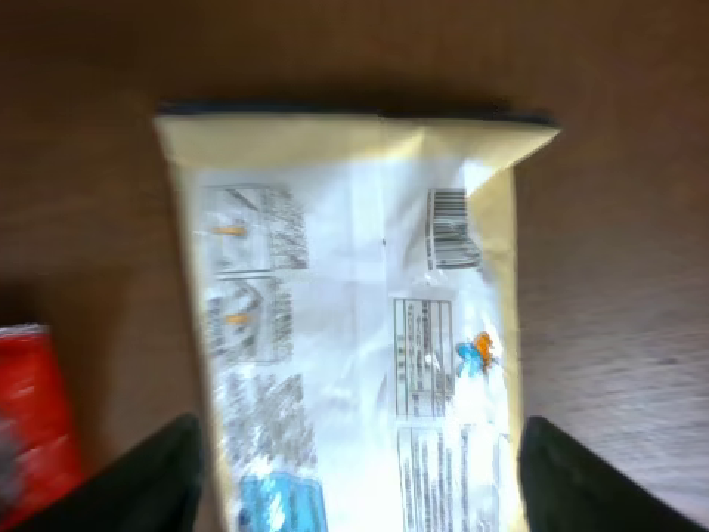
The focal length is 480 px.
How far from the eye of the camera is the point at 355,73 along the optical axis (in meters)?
0.17

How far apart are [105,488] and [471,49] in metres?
0.17

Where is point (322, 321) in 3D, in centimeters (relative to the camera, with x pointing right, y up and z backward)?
(-1.2, -2.1, -18.5)

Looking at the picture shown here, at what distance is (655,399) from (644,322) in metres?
0.03

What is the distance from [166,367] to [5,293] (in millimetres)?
74

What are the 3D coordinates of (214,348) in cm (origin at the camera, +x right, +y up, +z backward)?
(-5.6, -3.3, -19.2)

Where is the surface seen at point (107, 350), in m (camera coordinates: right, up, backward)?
(-0.105, -0.036, -0.204)

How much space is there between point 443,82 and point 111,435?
203mm

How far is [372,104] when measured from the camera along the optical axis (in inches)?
6.93

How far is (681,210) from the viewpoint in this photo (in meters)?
0.18

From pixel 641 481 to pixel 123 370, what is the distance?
0.738 feet

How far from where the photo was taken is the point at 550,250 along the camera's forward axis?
7.18 inches

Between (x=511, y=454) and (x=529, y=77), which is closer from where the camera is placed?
(x=529, y=77)

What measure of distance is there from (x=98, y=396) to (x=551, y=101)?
8.66 inches

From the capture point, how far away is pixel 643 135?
0.17 metres

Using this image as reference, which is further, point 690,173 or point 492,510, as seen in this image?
point 492,510

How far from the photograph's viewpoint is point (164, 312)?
199 millimetres

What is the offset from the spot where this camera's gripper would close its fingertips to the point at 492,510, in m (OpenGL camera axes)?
(0.056, -0.066, -0.101)

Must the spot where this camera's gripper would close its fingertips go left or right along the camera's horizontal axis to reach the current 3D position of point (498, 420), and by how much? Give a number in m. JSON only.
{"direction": "right", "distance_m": 0.057}

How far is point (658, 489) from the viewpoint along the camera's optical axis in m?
0.20

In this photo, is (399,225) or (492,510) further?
(492,510)

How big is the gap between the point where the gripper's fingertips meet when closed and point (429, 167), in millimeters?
107

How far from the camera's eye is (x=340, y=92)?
0.18 meters

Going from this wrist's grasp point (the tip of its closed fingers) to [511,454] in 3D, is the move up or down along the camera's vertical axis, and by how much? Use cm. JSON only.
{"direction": "down", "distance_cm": 4.2}

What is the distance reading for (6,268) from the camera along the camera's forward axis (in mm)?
200
